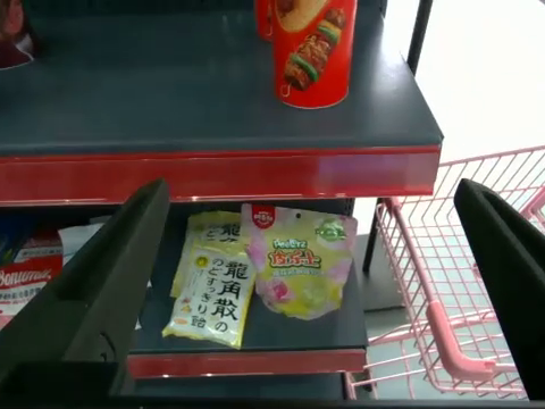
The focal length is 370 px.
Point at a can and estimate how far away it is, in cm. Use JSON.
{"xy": [313, 23], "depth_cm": 26.6}
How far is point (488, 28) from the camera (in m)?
2.68
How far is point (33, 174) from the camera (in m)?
0.29
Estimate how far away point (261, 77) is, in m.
0.36
